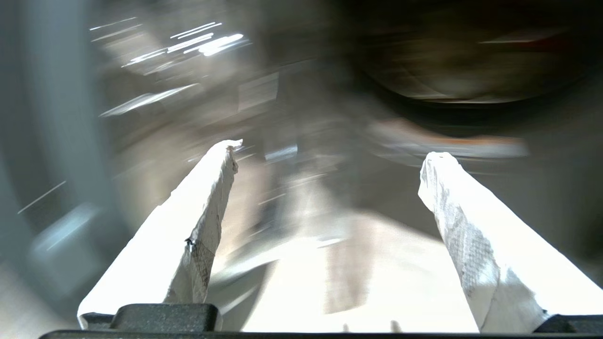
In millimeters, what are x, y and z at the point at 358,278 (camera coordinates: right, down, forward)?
(151, 272, 805)

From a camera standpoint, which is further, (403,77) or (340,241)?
(340,241)

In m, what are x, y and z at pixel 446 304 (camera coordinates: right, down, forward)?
(0.344, 0.306, 0.718)

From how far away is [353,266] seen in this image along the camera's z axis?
830mm

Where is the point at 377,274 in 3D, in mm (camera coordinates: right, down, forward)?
(199, 260, 799)

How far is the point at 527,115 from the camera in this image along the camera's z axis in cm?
48.1

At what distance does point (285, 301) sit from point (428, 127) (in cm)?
56.2

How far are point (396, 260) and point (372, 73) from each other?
1.573 feet

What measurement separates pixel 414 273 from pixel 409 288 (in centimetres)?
4.0

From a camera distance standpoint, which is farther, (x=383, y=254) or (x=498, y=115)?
(x=383, y=254)

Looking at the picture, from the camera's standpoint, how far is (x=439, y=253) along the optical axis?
0.791 metres

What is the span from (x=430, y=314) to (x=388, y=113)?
476 mm

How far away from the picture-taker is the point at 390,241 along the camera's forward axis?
33.25 inches

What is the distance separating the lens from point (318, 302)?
2.598 ft

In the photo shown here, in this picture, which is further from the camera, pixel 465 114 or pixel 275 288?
pixel 275 288

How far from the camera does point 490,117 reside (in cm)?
53.5

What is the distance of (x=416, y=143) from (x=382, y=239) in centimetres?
33.2

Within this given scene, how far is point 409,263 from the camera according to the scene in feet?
2.614

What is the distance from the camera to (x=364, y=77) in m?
0.672

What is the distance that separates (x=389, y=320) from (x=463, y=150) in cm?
43.0

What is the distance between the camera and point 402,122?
2.100ft
